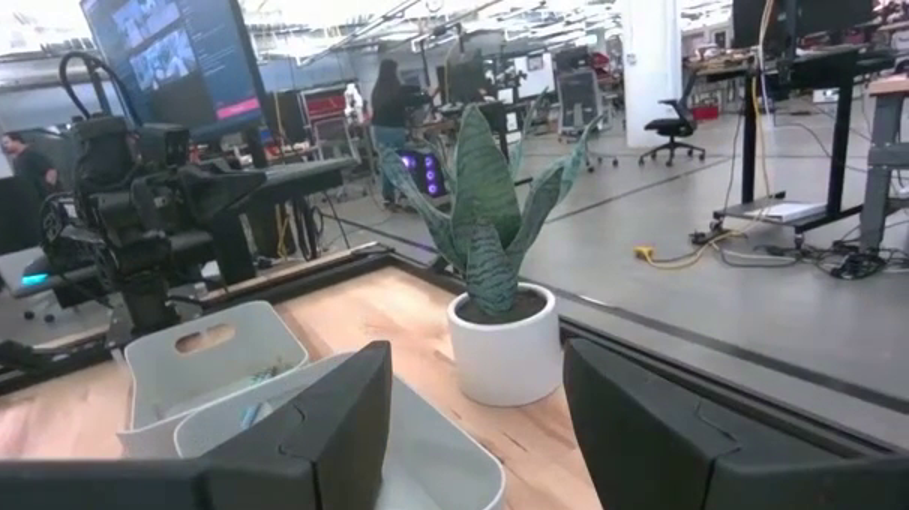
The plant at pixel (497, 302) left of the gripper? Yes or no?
no
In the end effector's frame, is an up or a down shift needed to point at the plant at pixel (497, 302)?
down
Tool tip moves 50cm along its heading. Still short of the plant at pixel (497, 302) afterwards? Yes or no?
no
